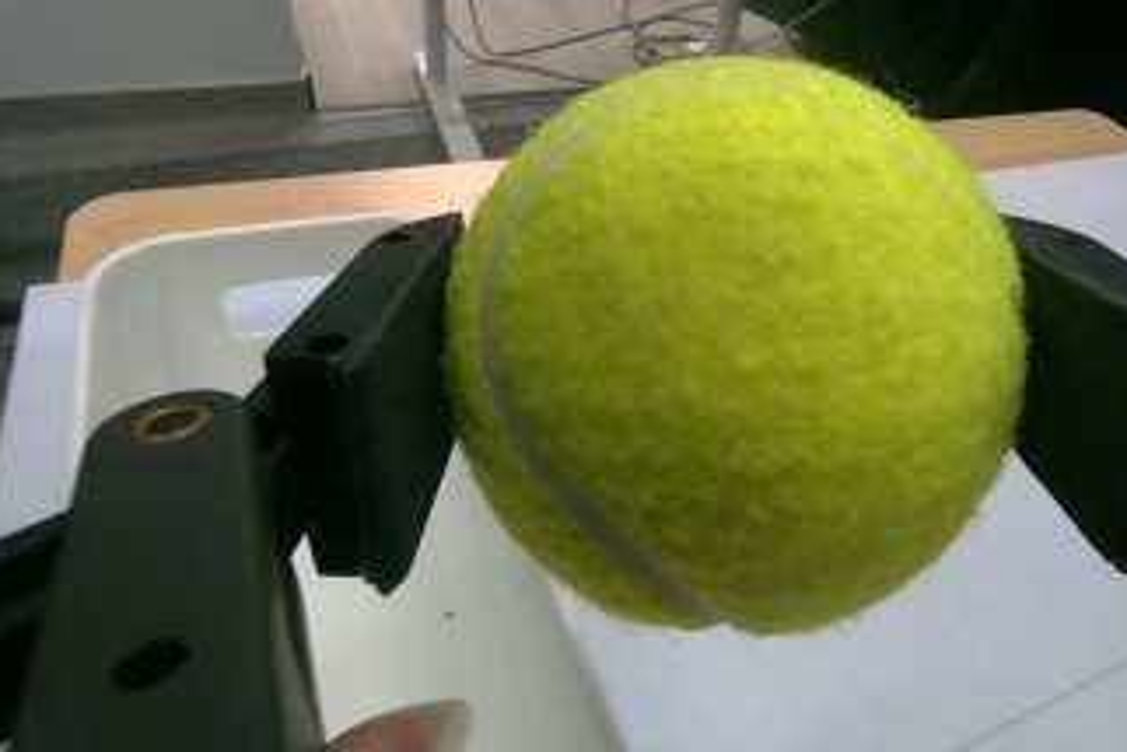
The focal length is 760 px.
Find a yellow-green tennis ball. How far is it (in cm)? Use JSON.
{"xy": [740, 341], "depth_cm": 7.6}
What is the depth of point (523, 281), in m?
0.083
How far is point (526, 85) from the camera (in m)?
1.979
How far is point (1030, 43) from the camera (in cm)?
153.4
